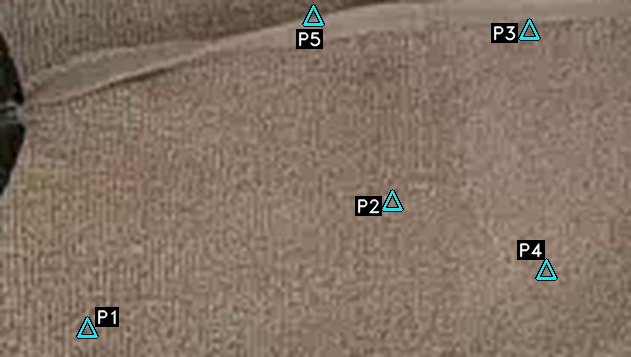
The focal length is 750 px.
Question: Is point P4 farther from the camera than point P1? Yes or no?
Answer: Yes

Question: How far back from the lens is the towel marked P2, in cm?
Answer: 26.0 cm

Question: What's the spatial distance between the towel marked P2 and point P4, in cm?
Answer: 6.8 cm

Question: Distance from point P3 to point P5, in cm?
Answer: 8.7 cm

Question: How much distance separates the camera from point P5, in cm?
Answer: 24.3 cm

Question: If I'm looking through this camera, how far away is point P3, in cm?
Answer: 27.8 cm

